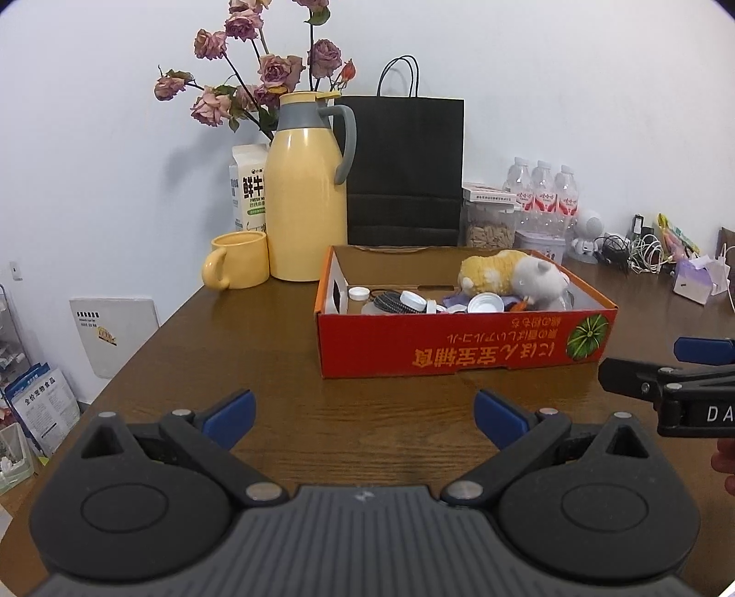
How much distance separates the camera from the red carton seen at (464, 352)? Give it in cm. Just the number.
31.5
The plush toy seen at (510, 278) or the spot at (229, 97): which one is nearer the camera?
plush toy seen at (510, 278)
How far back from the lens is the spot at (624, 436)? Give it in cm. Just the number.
7.4
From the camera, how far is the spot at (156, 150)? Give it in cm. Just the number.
69.9
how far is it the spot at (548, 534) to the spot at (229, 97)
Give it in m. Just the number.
0.664
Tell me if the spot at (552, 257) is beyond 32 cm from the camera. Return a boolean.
true
